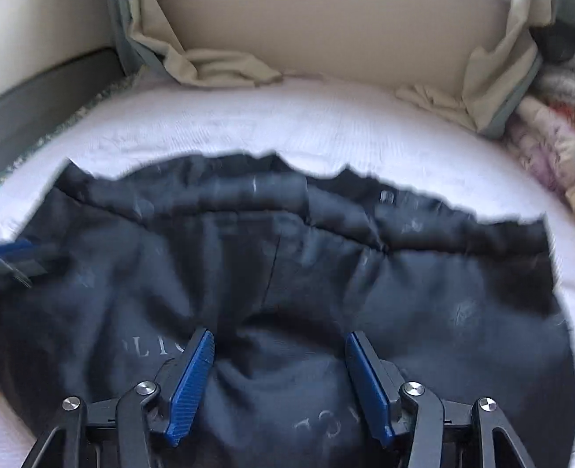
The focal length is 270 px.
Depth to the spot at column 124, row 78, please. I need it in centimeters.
85.9

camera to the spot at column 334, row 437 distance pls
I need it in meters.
0.077

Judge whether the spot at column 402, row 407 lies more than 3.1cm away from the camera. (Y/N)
Y

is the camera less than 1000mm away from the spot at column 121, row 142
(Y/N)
Y

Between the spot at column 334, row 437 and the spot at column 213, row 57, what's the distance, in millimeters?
947

